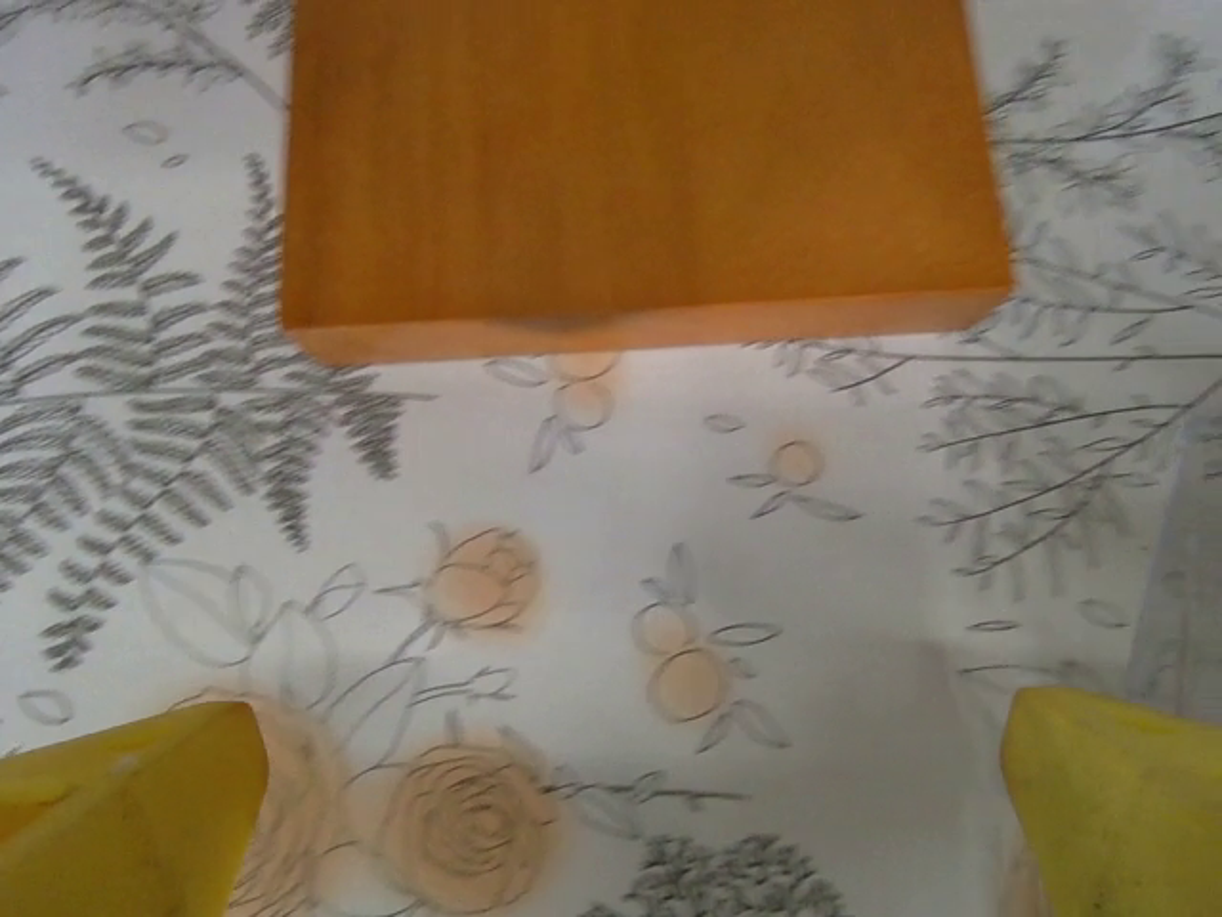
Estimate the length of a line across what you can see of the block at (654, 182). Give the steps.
Real size ≈ 11.8 cm
Opposite edges: (287, 182), (997, 182)
Size in pixels = 997 − 287 = 710 px
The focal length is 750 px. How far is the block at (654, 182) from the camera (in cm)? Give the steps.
Depth = focal length × real size ÷ size in pixels = 750 × 11.8 ÷ 710 = 12.5 cm
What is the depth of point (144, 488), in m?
0.133
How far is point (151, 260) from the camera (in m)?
0.142
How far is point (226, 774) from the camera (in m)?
0.087
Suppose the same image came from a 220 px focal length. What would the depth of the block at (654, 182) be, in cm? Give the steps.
Depth = focal length × real size ÷ size in pixels = 220 × 11.8 ÷ 710 = 3.7 cm
